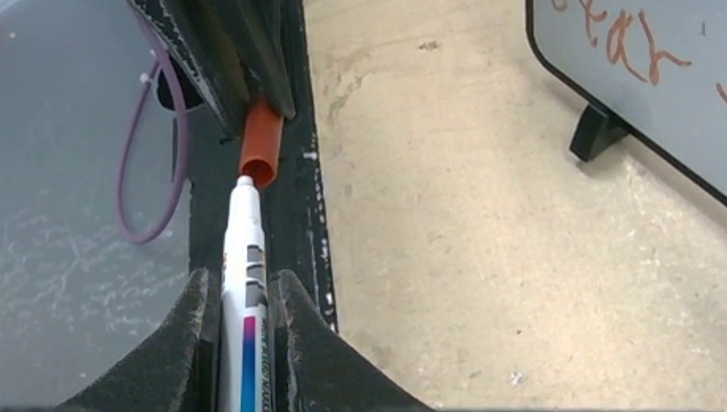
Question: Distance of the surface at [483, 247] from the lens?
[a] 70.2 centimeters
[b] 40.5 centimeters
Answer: b

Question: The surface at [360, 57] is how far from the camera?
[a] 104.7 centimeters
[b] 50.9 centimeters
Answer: b

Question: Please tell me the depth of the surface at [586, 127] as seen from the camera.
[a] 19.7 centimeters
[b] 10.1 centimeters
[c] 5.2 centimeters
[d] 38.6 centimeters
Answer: d

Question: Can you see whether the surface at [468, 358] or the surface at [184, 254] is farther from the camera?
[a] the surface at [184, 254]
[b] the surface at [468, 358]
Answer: a

